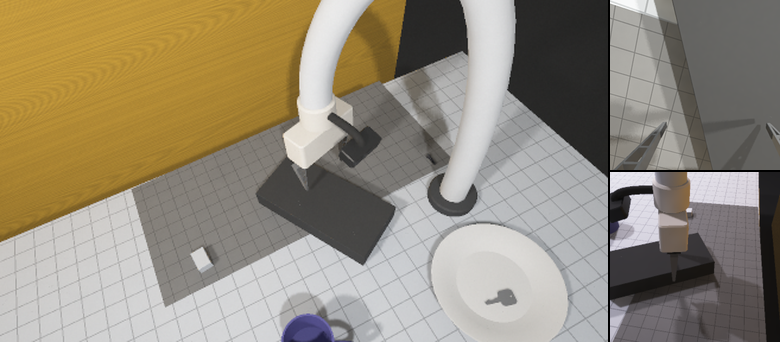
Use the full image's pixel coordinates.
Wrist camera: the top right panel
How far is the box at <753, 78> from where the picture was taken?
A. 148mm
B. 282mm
A
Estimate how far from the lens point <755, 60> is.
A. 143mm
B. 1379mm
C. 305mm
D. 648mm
A
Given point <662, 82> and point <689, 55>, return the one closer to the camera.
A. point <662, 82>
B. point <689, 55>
B
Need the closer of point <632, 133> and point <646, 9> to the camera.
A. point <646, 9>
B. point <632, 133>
A
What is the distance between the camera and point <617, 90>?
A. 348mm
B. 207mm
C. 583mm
B
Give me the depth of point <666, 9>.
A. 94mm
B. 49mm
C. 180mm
C
